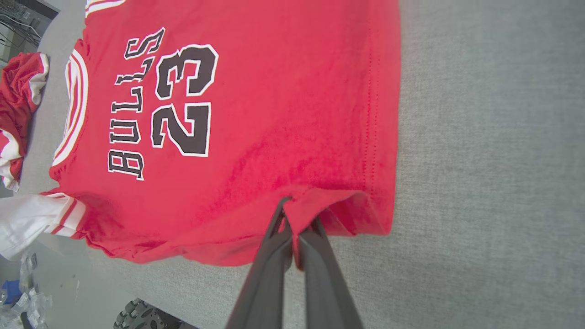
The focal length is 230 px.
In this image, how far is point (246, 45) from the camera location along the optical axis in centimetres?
15.9

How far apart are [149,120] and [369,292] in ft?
0.715

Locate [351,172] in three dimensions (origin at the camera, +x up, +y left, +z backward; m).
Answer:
(0.005, -0.034, -0.126)

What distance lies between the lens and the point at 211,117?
0.167 metres

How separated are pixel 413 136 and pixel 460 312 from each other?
0.087 m

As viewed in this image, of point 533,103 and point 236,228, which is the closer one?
point 533,103

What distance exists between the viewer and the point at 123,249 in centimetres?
19.1

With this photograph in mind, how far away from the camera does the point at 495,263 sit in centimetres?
9.7

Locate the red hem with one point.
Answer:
(315, 205)

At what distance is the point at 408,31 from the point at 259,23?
97 mm

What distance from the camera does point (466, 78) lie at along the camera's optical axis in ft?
0.356

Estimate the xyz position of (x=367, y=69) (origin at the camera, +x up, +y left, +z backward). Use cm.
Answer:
(6.3, -4.3, -12.6)

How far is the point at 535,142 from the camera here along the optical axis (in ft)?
0.311

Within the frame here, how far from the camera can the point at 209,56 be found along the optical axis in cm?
17.2

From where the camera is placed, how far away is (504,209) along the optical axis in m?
0.097

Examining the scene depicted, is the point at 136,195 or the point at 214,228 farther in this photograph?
the point at 136,195

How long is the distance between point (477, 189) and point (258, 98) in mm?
134

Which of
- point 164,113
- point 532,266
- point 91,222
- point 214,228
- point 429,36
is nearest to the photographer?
point 532,266
